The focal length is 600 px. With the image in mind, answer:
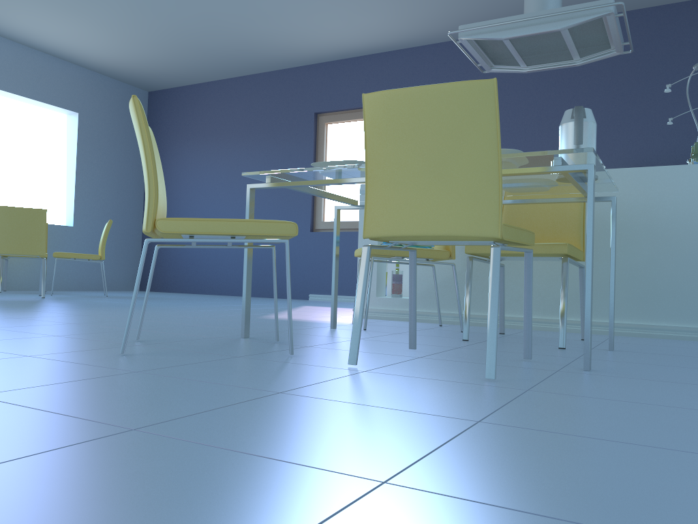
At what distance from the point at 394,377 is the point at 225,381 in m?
0.38

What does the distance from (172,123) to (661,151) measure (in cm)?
537

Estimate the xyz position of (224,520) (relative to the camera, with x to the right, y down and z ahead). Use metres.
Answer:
(-0.11, 0.23, 0.54)

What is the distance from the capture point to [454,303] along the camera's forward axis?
3.27 metres

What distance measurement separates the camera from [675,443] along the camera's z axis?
873 mm

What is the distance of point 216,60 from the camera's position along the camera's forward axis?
6.41m

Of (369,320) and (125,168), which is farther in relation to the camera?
(125,168)

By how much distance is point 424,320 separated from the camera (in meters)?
3.33

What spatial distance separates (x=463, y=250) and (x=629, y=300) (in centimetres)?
85

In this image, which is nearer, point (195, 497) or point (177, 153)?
point (195, 497)

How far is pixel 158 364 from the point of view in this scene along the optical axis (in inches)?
57.6

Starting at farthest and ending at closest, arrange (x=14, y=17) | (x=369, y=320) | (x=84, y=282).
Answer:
1. (x=84, y=282)
2. (x=14, y=17)
3. (x=369, y=320)

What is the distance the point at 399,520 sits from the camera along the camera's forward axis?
0.56 m

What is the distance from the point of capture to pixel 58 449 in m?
0.74

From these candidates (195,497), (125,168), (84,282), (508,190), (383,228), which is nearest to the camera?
(195,497)

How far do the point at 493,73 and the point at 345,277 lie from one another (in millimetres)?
2385

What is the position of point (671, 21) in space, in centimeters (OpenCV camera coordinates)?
(255, -191, 480)

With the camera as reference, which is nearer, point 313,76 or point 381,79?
point 381,79

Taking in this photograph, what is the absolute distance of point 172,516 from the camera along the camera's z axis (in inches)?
21.6

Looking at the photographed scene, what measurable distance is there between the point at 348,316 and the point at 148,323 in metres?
1.32

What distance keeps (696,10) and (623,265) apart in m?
3.04

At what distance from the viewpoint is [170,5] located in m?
5.13

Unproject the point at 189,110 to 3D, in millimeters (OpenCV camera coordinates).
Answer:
(-1916, -1810, 7246)
